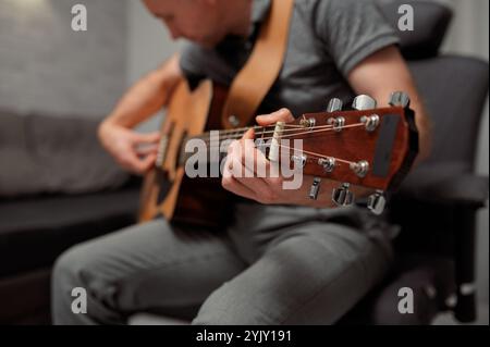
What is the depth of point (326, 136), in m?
0.399
